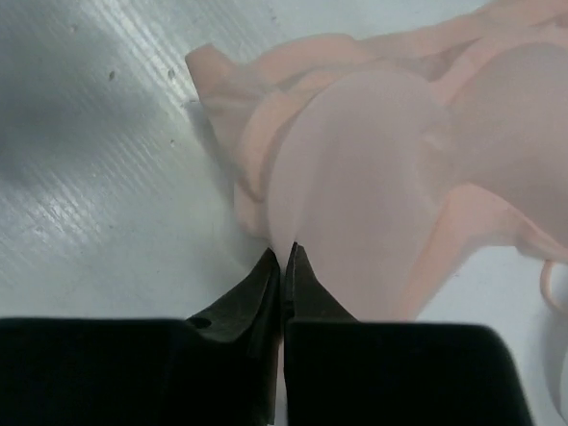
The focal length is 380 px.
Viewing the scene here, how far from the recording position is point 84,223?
159 millimetres

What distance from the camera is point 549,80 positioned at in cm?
20.3

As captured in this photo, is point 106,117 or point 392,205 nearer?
point 106,117

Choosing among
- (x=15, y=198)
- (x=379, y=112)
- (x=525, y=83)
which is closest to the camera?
(x=15, y=198)

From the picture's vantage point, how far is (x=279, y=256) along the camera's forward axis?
0.129 meters

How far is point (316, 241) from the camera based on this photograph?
173 mm

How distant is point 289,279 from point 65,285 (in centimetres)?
10.6

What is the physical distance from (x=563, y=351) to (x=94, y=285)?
10.62 inches

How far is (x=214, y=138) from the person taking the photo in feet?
0.555

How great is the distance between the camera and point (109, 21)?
0.156 meters

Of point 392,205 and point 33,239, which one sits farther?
point 392,205

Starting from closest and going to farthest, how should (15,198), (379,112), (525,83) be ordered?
(15,198) → (379,112) → (525,83)

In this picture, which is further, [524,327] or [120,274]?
[524,327]

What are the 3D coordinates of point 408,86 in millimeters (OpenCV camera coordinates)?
(62, -63, 183)

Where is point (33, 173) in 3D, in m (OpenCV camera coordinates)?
(-0.100, -0.016, 0.153)

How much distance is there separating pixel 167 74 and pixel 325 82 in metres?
0.071

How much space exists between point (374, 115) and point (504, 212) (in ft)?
0.314

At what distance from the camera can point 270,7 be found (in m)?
0.171

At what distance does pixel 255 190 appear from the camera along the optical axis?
167 mm

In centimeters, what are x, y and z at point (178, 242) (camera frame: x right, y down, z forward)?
(-4.6, 1.3, 16.9)

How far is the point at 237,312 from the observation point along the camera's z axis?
8.3cm

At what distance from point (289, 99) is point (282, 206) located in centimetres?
4.8

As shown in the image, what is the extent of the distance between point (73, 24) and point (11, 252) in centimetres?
9.5
